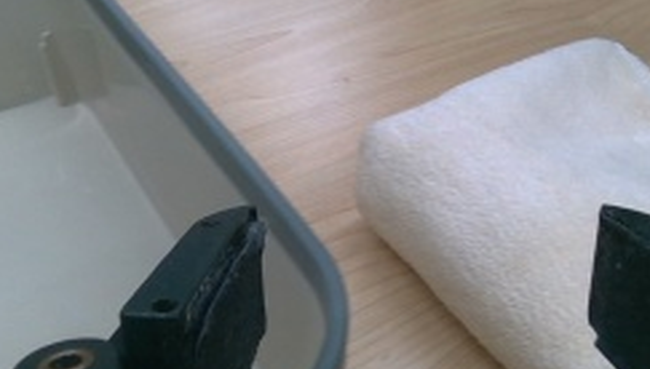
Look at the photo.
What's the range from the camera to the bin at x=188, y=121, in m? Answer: 0.185 meters
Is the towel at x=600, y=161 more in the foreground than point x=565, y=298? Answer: no
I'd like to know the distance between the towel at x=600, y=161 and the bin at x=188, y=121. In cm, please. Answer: 15.6 centimeters
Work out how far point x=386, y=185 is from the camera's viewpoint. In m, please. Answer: 0.225 meters
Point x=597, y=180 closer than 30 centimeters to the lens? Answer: yes
